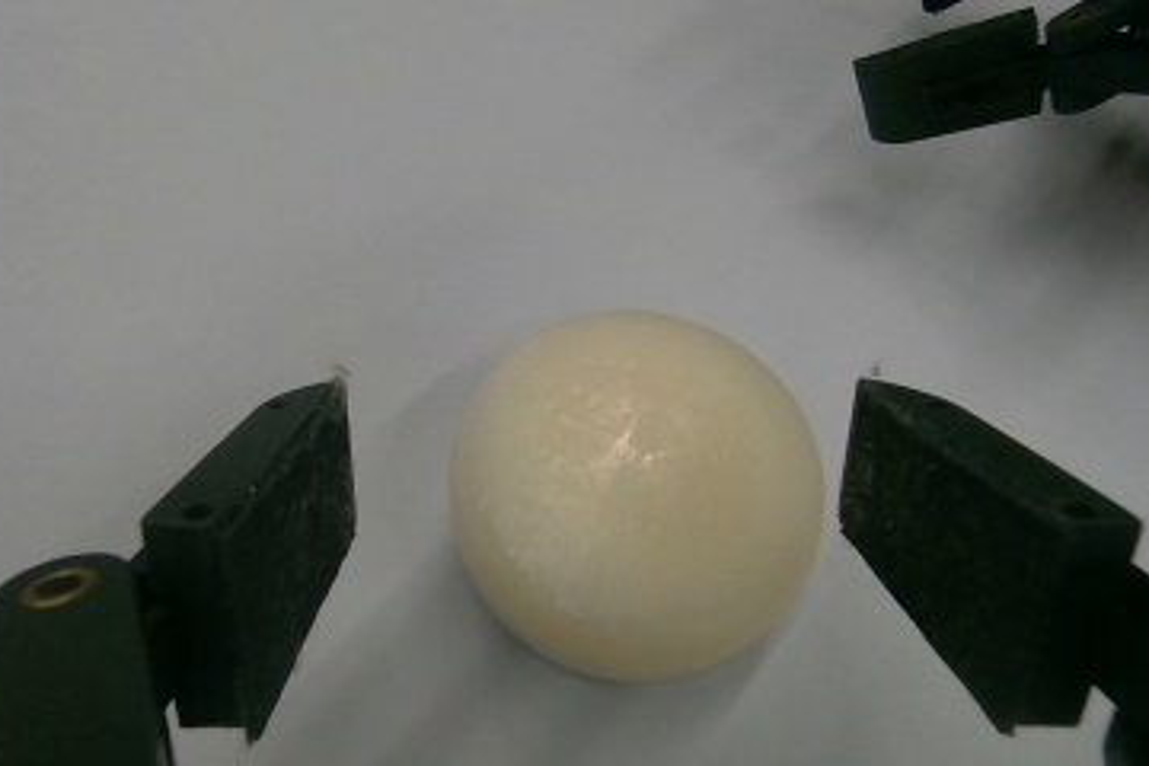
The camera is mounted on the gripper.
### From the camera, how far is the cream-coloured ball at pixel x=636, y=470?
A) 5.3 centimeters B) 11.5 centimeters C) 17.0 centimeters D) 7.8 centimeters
B) 11.5 centimeters

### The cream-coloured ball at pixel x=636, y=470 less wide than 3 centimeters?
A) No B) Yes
A) No

